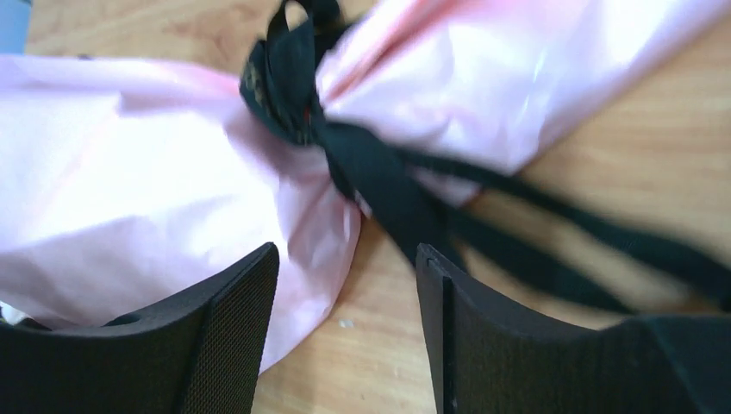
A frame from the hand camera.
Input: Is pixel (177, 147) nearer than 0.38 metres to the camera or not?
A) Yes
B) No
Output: A) Yes
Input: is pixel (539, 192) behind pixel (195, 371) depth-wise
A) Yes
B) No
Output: A) Yes
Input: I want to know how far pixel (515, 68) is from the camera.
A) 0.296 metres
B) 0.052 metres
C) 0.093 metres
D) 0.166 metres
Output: D) 0.166 metres
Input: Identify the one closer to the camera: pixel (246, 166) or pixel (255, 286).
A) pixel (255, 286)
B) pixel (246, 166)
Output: A) pixel (255, 286)
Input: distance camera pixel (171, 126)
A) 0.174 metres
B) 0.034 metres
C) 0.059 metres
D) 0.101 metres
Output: A) 0.174 metres
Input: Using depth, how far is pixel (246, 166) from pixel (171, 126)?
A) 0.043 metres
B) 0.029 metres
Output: A) 0.043 metres
